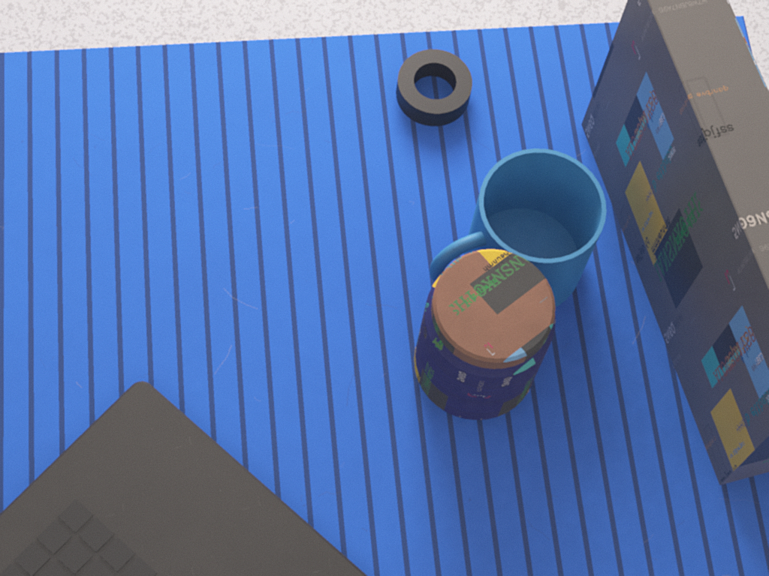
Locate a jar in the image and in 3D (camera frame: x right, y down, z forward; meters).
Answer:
(484, 334), at (0.062, 0.029, 0.905)

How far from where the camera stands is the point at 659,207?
0.979 m

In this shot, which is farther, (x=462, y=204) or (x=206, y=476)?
(x=462, y=204)

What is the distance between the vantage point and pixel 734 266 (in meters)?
0.882

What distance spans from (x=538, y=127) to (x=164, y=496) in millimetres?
393

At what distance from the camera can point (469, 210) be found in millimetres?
1063

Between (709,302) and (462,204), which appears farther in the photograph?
(462,204)

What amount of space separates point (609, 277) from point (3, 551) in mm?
458

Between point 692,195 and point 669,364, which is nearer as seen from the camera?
point 692,195

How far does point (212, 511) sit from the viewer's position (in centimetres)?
94.9

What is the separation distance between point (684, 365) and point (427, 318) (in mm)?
197

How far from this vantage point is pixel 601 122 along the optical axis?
105.2 centimetres

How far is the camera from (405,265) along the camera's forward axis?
3.419 feet

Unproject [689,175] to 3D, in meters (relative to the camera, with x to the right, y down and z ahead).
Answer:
(0.192, -0.071, 0.917)

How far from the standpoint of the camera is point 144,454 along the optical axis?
3.155 feet

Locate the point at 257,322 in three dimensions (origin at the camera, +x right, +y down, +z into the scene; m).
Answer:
(-0.089, 0.024, 1.017)

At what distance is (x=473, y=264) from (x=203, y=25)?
1.056 metres

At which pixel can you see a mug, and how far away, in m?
[536,217], 1.060 m

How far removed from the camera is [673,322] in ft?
3.296
